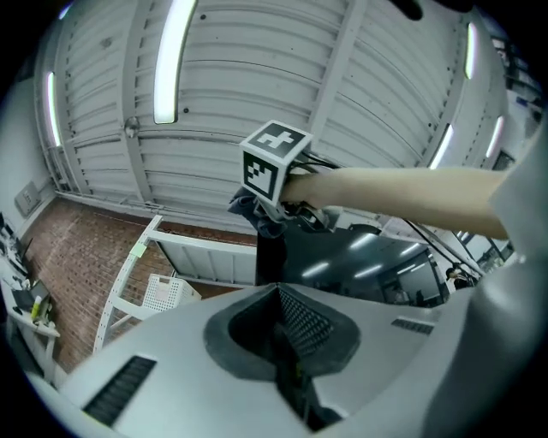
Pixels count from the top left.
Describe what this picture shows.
A fisheye view from a gripper-mounted camera shows an arm holding a device with a patterned marker cube, in a room with a white ribbed ceiling, strip lights and a brick surface.

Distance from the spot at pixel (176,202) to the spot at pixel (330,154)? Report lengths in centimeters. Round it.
218

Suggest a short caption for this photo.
Fisheye view of an arm and marker cube

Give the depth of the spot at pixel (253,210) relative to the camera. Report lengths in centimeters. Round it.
27

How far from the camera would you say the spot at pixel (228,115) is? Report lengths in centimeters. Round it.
101

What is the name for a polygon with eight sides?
A polygon with eight sides is called an octagon.

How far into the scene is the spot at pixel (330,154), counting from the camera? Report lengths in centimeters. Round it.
134

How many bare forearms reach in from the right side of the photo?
Just one

